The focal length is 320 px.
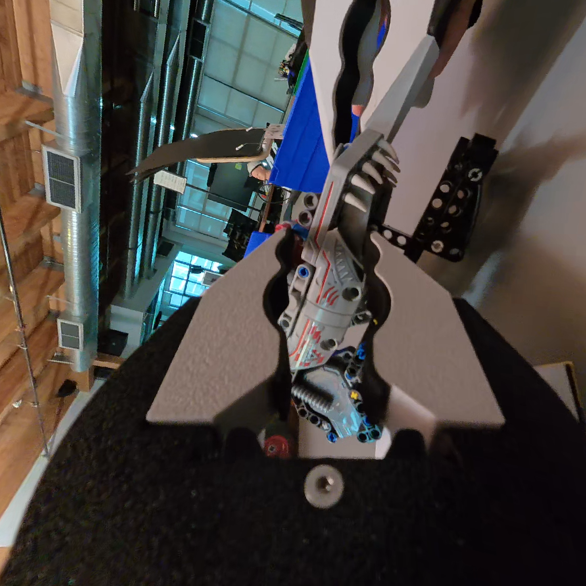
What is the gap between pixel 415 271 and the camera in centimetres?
10.1

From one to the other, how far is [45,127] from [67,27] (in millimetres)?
1267

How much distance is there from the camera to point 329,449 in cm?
26.8

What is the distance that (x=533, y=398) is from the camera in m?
0.06

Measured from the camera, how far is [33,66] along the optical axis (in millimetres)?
3452

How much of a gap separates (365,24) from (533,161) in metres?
0.11

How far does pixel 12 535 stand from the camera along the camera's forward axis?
18.103 ft

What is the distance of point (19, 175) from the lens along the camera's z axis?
13.328ft

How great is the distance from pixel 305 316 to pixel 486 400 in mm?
94

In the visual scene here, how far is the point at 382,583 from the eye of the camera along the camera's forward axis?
0.04m

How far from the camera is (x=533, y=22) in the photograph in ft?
0.50

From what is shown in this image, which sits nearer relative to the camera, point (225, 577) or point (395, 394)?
point (225, 577)

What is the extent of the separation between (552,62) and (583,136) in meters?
0.06

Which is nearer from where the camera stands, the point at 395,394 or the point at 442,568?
the point at 442,568

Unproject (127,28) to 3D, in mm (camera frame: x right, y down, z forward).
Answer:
(-2236, -3735, 4468)

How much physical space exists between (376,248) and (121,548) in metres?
0.10

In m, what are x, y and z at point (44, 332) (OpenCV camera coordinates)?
(-3.767, 0.559, 5.564)

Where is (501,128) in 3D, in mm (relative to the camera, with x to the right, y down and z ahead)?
(119, -93, 159)

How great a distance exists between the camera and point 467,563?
0.141 ft

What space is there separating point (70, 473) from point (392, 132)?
0.16m
